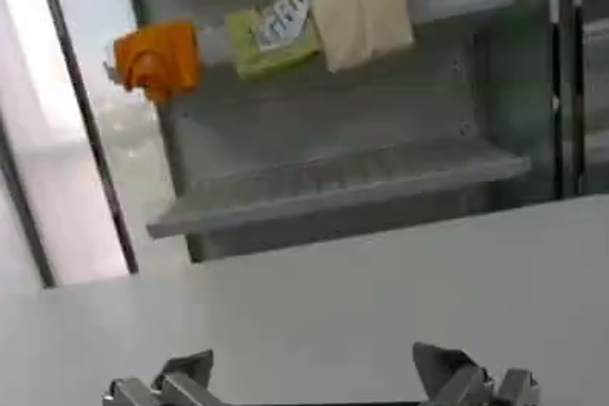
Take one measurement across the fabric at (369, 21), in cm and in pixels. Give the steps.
True size ≈ 18.8 cm
Edge pixels: (319, 35), (407, 11)
Size in the image = √((407 - 319)² + (35 - 11)²) = 91 px
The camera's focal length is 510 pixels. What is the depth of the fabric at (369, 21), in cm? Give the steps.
Depth = focal length × true size / size in the image = 510 × 18.8 / 91 = 105.4 cm
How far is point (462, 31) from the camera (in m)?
1.39
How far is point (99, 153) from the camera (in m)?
1.08
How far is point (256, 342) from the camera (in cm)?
44.0
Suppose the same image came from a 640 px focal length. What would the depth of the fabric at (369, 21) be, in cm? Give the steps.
Depth = focal length × true size / size in the image = 640 × 18.8 / 91 = 132.2 cm
